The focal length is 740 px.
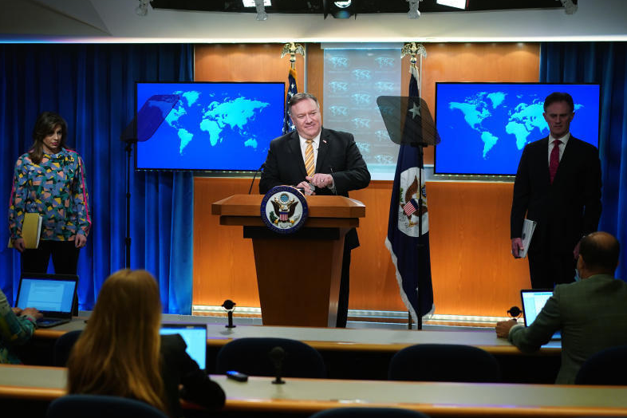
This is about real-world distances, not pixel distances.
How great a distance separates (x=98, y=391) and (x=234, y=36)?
482cm

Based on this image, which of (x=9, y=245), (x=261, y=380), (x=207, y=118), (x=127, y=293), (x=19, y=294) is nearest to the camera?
(x=127, y=293)

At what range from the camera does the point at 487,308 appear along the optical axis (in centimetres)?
657

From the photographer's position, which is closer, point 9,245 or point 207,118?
point 9,245

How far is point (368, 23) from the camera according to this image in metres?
6.22

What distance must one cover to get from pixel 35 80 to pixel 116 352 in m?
5.63

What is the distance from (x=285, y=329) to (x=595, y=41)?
416 centimetres

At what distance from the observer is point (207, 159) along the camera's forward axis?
21.8ft

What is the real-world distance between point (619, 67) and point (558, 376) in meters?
4.06

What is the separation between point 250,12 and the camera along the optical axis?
6.33 metres

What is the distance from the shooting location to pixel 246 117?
6568 mm

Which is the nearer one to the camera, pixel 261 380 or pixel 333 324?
pixel 261 380

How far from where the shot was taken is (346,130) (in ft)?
21.6

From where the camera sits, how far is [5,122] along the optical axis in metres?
7.10

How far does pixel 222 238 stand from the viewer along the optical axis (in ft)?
22.5

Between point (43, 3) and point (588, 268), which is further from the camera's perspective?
point (43, 3)

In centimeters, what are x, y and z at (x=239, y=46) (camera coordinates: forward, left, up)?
(674, 67, 148)

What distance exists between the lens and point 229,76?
677cm

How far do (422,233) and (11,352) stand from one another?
333 centimetres

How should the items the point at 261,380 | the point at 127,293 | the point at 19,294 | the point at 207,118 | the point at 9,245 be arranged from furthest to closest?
1. the point at 207,118
2. the point at 9,245
3. the point at 19,294
4. the point at 261,380
5. the point at 127,293

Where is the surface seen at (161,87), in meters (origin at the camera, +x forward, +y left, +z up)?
(6.64, 1.36, 1.09)

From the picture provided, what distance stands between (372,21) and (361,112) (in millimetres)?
801

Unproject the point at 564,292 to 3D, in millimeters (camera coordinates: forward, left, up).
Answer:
(3009, -1017, -338)
